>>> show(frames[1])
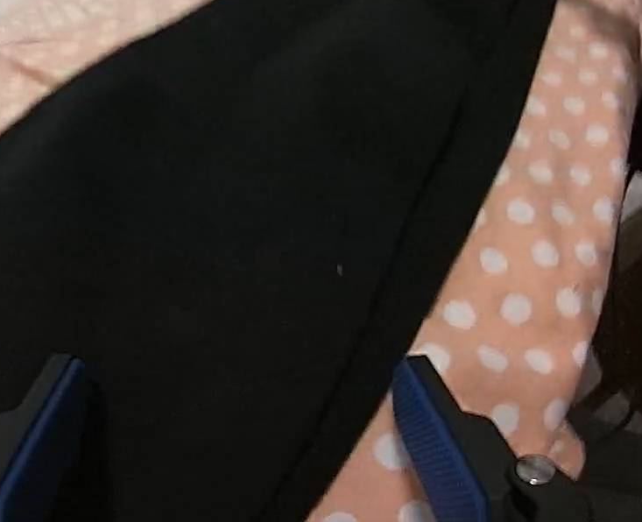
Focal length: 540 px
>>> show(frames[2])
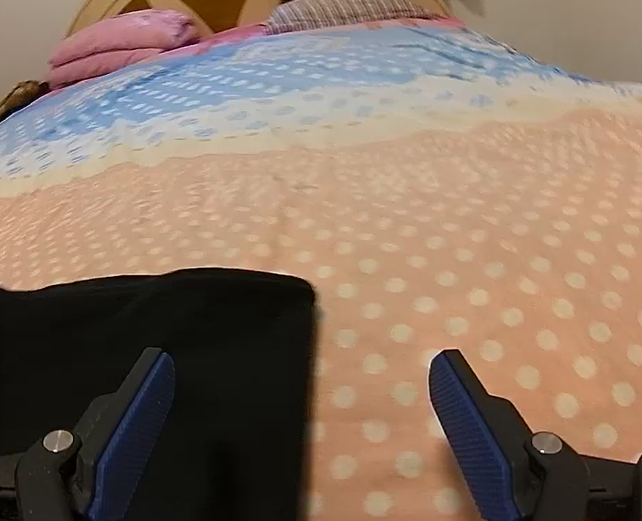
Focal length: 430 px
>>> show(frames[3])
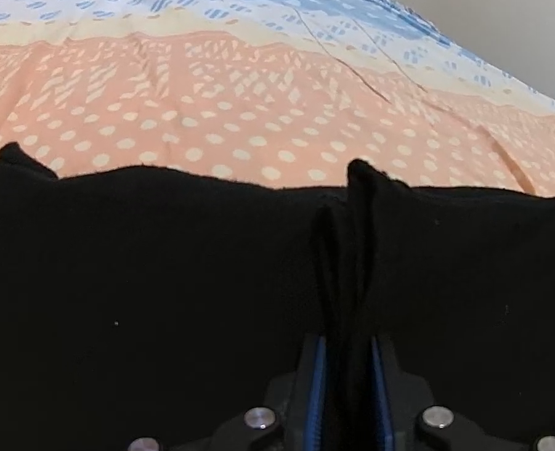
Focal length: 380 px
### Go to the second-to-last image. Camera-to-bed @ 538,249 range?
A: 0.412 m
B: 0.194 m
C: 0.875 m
B: 0.194 m

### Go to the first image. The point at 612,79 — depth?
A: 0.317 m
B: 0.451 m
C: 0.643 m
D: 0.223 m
D: 0.223 m

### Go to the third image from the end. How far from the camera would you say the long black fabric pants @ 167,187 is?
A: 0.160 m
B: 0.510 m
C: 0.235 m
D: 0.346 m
A: 0.160 m

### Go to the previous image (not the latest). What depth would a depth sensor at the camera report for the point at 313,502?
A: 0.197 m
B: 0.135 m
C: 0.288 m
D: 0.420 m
B: 0.135 m

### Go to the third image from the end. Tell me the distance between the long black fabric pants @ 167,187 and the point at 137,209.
0.013 m

